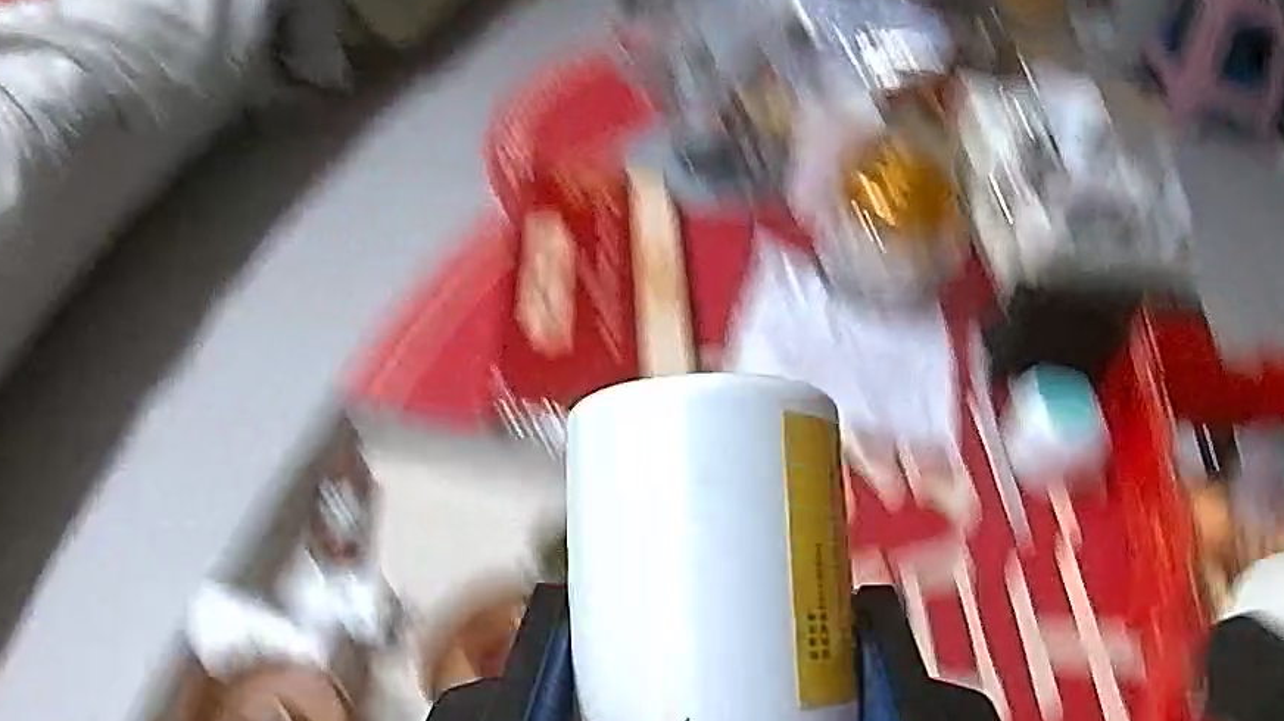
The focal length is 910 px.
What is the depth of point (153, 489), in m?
0.957
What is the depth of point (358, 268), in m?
1.322
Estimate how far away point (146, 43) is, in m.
1.005
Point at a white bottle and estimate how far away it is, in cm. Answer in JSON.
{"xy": [704, 568], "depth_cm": 9.4}
